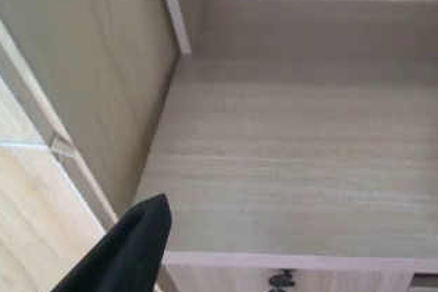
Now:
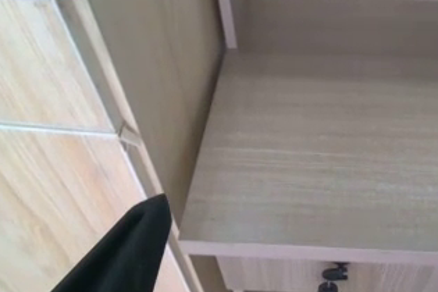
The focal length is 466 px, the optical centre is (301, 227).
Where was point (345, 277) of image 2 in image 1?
[292, 283]
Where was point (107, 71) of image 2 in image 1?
[29, 83]
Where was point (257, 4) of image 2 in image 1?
[215, 8]
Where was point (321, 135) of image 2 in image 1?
[271, 140]
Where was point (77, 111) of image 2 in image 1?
[3, 123]
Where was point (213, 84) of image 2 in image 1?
[167, 90]
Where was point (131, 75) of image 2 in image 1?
[59, 86]
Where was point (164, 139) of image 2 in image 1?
[107, 148]
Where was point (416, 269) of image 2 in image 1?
[365, 274]
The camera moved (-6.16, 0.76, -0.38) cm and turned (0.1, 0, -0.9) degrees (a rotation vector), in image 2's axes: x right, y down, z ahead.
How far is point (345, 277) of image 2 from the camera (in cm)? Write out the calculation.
Match in image 1: (292, 283)
Lens distortion: small
Without the rotation = (292, 283) rotated by (-0.1, 0, 0.9) degrees = (291, 284)
Shift in x = 291 − 345 = -54 px
Pixels from centre = 291 − 301 = -10 px
Depth = (focal length × move right − pixels from centre × move ahead) ÷ shift = (466 × (-6.16) − (-10) × (-0.38)) ÷ (-54) = (-2870.56 − 3.8) ÷ (-54) = -2874.36 ÷ (-54) = 53.2 cm
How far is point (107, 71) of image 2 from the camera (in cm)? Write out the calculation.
Match in image 1: (29, 83)
Lens distortion: small
Without the rotation = (29, 83) rotated by (-0.1, 0, 0.9) degrees = (31, 80)
Shift in x = 31 − 107 = -76 px
Pixels from centre = 31 − 301 = -270 px
Depth = (focal length × move right − pixels from centre × move ahead) ÷ shift = (466 × (-6.16) − (-270) × (-0.38)) ÷ (-76) = (-2870.56 − 102.6) ÷ (-76) = -2973.16 ÷ (-76) = 39.1 cm
